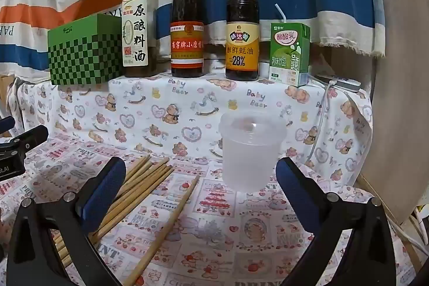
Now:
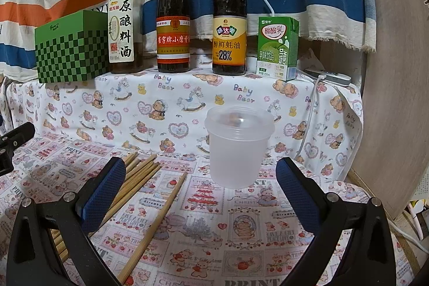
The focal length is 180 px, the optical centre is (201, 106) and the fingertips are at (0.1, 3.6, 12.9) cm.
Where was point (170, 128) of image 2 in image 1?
[183, 132]
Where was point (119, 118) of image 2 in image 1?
[133, 121]
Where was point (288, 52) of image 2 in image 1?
[300, 58]
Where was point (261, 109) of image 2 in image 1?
[273, 114]
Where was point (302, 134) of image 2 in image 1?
[313, 139]
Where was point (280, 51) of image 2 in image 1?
[292, 57]
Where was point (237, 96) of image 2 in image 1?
[250, 101]
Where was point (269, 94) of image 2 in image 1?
[281, 100]
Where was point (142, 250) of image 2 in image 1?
[154, 251]
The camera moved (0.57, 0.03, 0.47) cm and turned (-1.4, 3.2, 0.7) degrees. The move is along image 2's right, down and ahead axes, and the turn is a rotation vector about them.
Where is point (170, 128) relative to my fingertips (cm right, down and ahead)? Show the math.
Match in image 1: (183, 132)
Lens distortion: small
Corrected for the turn = (183, 132) rotated by (1.4, -3.2, -0.7) degrees = (173, 128)
Shift in x = 173 − 170 = 3 px, too small to triangulate
Estimated depth ≈ 32.2 cm
Right of the camera ≈ -5.6 cm
Down from the camera ≈ 4.1 cm
From the fingertips = (right, down, depth) − fingertips = (-5.6, 4.1, 32.2) − (0.1, 3.6, 12.9) = (-5.7, 0.5, 19.3) cm
Is that point where the fingertips would close? no
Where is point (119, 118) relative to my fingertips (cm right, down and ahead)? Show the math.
Match in image 1: (133, 121)
Lens distortion: small
Corrected for the turn = (133, 121) rotated by (1.4, -3.2, -0.7) degrees = (122, 118)
Shift in x = 122 − 119 = 3 px, too small to triangulate
Estimated depth ≈ 32.7 cm
Right of the camera ≈ -16.0 cm
Down from the camera ≈ 2.5 cm
From the fingertips = (right, down, depth) − fingertips = (-16.0, 2.5, 32.7) − (0.1, 3.6, 12.9) = (-16.1, -1.1, 19.8) cm
Is that point where the fingertips would close? no
